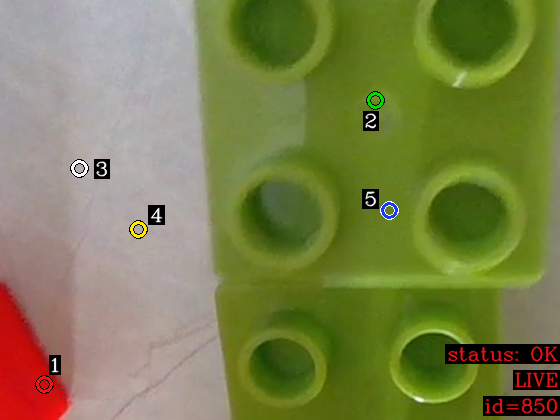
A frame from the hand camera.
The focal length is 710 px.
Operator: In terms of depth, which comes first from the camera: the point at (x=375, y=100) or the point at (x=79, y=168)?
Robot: Between the point at (x=79, y=168) and the point at (x=375, y=100), the nearer to the camera turns out to be the point at (x=375, y=100).
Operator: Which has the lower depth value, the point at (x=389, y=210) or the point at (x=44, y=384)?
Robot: In the comparison between the point at (x=389, y=210) and the point at (x=44, y=384), the closer to the camera is the point at (x=389, y=210).
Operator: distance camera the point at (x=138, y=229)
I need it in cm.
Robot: The point at (x=138, y=229) lies at roughly 9.0 cm from the camera.
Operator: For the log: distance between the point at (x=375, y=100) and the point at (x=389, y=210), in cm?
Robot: The direct distance between the point at (x=375, y=100) and the point at (x=389, y=210) works out to 1.0 cm.
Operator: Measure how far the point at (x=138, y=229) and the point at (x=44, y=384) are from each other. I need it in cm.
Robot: Between the point at (x=138, y=229) and the point at (x=44, y=384), the distance is 2.4 cm.
